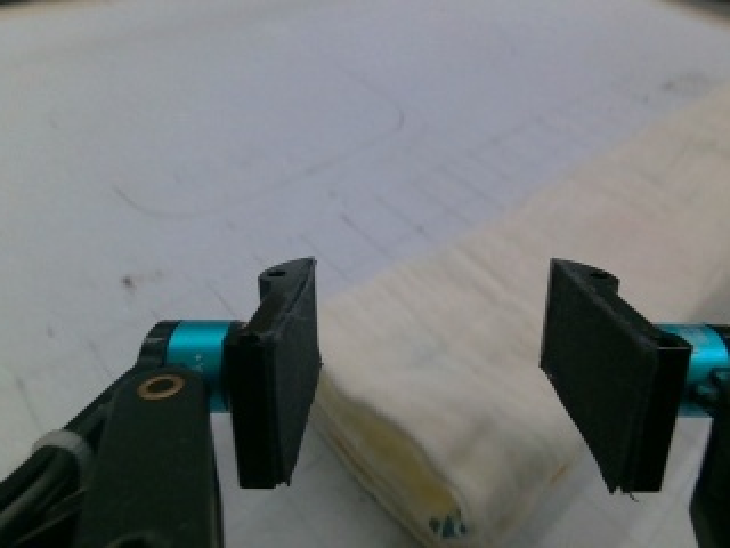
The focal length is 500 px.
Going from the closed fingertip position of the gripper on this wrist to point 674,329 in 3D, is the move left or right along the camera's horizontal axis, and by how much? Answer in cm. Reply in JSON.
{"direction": "right", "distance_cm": 3.6}

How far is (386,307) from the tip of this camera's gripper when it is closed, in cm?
3.1

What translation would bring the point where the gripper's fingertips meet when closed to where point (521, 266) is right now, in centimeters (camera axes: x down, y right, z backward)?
(-1.0, 3.6, -4.4)

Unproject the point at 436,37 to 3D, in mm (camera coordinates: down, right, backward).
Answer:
(-163, 50, -338)

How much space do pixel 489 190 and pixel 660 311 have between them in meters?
0.10

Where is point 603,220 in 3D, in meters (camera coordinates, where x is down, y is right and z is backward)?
(-0.019, 0.086, -0.175)

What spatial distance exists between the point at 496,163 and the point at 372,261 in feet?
0.30

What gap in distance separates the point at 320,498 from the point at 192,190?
0.14 metres

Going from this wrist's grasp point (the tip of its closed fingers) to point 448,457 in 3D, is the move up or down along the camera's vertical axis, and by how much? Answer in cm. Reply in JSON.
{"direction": "down", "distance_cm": 3.1}

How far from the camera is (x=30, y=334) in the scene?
0.15 m

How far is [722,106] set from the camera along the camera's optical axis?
9.37 inches

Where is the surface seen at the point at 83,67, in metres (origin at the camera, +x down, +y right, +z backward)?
(-0.112, -0.152, -0.272)

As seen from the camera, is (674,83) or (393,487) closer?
(393,487)

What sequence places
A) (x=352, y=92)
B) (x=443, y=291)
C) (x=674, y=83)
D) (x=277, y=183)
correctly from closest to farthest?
(x=443, y=291) → (x=277, y=183) → (x=352, y=92) → (x=674, y=83)

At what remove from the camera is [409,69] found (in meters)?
0.30

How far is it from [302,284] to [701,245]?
15.0cm

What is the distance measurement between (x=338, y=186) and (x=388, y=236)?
37mm

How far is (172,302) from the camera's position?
0.17m

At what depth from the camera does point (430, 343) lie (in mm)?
133

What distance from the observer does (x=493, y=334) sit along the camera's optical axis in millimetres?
130

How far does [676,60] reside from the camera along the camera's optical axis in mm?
349

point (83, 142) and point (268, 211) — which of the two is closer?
point (268, 211)

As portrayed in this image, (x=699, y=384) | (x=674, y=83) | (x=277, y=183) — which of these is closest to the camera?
(x=699, y=384)

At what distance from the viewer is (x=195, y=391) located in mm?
69

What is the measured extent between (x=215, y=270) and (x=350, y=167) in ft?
0.27

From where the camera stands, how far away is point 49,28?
301 mm

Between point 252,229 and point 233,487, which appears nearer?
point 233,487
